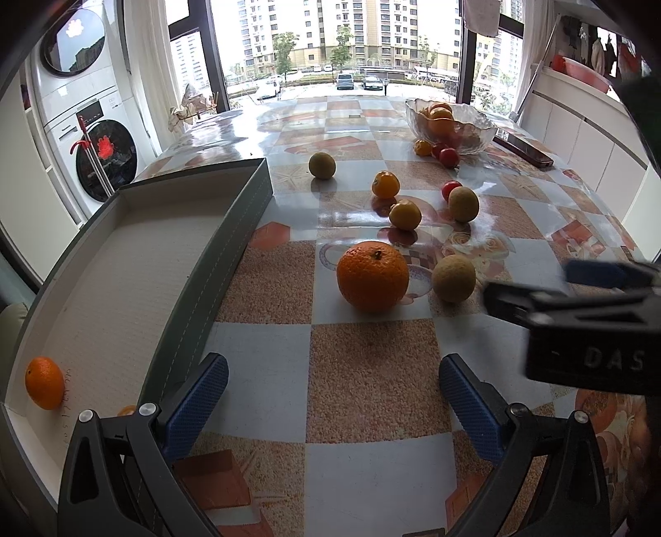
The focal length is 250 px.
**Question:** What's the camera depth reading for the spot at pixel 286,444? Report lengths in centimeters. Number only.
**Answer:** 9.6

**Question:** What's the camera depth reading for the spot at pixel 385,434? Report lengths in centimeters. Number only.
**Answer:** 9.7

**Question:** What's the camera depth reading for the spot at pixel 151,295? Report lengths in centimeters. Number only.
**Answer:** 14.8

